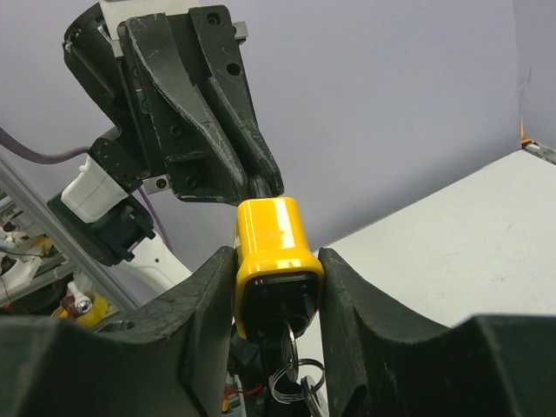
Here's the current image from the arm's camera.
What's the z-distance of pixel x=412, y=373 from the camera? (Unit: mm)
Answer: Estimated at 49 millimetres.
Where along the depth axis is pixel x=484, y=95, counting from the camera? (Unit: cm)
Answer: Somewhere near 85 centimetres.
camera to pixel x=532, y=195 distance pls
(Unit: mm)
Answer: Approximately 768 millimetres.
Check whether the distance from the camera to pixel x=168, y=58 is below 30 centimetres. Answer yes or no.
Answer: yes
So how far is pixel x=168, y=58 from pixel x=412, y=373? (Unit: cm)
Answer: approx 19 centimetres
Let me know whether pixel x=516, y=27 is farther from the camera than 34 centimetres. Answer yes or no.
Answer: yes
